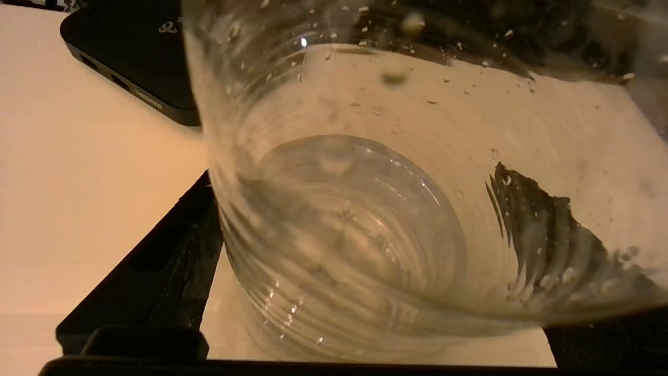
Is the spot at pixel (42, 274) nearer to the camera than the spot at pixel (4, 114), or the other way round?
the spot at pixel (42, 274)
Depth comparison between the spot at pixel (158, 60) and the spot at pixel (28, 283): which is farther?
the spot at pixel (158, 60)
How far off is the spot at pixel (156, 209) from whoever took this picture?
17.2 cm
